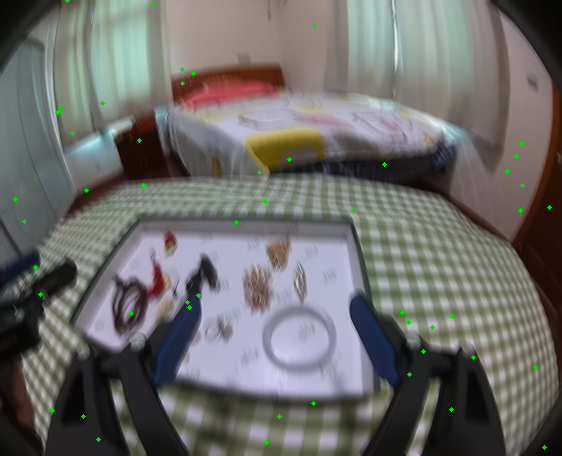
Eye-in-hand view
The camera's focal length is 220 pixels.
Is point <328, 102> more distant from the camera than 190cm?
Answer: No.
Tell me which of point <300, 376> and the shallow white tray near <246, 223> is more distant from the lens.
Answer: shallow white tray near <246, 223>
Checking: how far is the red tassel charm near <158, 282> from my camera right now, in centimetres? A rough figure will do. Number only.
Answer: 23
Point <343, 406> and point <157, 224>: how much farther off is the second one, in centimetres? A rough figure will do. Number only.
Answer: 17
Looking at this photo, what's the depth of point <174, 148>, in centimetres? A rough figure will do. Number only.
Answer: 156
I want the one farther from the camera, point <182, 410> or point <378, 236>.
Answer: point <378, 236>
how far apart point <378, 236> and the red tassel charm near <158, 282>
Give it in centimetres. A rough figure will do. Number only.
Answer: 30
